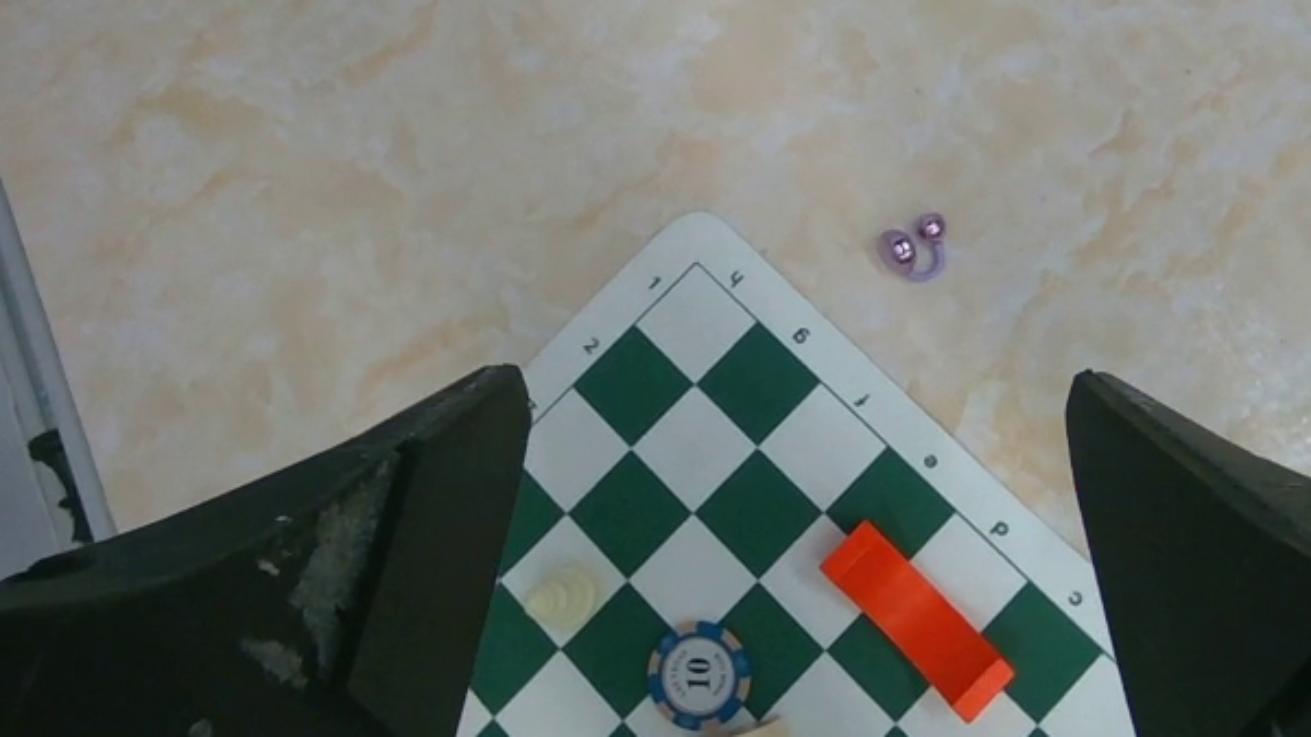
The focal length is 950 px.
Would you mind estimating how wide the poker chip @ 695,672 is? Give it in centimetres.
Maybe 4.0 cm.
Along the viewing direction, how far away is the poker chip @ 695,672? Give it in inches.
Looks like 14.3 in.
